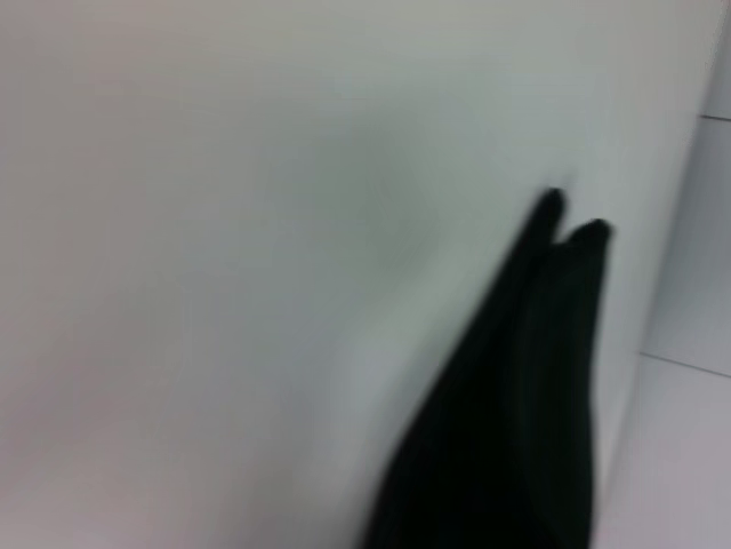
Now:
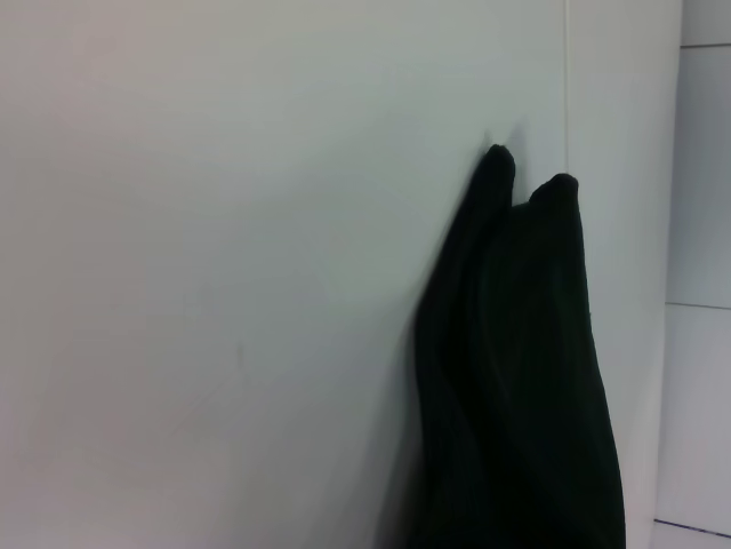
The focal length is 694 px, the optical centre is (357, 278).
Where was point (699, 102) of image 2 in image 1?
[707, 170]
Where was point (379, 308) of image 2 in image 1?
[449, 309]
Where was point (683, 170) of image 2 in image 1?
[680, 232]
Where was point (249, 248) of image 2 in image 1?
[387, 244]
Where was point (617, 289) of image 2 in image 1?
[607, 331]
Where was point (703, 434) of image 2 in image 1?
[652, 482]
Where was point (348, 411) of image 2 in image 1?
[413, 389]
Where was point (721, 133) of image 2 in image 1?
[721, 203]
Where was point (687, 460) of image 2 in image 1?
[632, 504]
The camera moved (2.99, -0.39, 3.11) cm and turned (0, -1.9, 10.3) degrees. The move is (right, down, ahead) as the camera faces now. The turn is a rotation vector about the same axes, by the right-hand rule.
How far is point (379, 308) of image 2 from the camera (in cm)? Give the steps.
In image 1: (449, 309)
Lens distortion: small
Corrected for the turn = (449, 309) rotated by (0, 1.9, -10.3) degrees = (476, 290)
Disparity in x = 476 − 379 = 97 px
Pixels from centre = 476 − 357 = 119 px
Depth = (focal length × move right − pixels from centre × move ahead) ÷ disparity = (694 × 2.99 − 119 × 3.11) ÷ 97 = (2075.06 − 370.09) ÷ 97 = 1704.97 ÷ 97 = 17.6 cm
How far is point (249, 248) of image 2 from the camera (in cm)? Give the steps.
In image 1: (387, 244)
Lens distortion: small
Corrected for the turn = (387, 244) rotated by (0, 1.9, -10.3) degrees = (403, 237)
Disparity in x = 403 − 249 = 154 px
Pixels from centre = 403 − 357 = 46 px
Depth = (focal length × move right − pixels from centre × move ahead) ÷ disparity = (694 × 2.99 − 46 × 3.11) ÷ 154 = (2075.06 − 143.06) ÷ 154 = 1932 ÷ 154 = 12.5 cm
